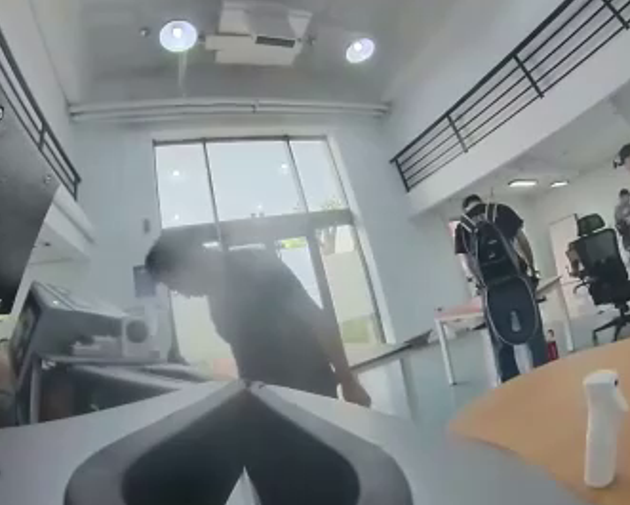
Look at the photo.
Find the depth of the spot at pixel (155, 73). 17.6 ft
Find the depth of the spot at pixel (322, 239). 23.3 ft
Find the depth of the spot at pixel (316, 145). 25.5 ft
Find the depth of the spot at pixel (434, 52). 20.1 ft
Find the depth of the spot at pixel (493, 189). 24.1 ft
